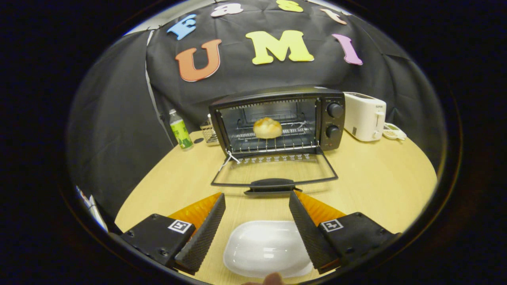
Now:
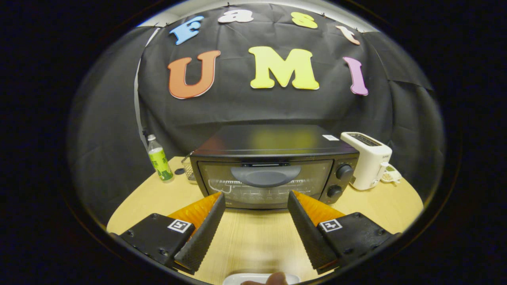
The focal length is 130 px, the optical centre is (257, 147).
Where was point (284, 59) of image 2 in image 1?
[278, 39]
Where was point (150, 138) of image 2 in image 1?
[171, 112]
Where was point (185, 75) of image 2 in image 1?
[193, 62]
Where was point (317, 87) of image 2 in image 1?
[312, 59]
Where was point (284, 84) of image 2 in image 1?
[282, 59]
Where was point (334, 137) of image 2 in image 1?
[323, 87]
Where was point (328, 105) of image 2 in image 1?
[325, 73]
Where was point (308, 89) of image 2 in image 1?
[304, 61]
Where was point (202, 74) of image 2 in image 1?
[208, 59]
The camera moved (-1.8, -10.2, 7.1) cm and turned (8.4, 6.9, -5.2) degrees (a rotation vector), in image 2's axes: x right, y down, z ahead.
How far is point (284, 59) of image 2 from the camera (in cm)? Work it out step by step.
Same point in image 1: (278, 39)
Lens distortion: too large to triangulate
Estimated depth ≈ 49.9 cm
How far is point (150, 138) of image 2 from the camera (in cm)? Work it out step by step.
Same point in image 1: (171, 112)
Lens distortion: too large to triangulate
Estimated depth ≈ 32.5 cm
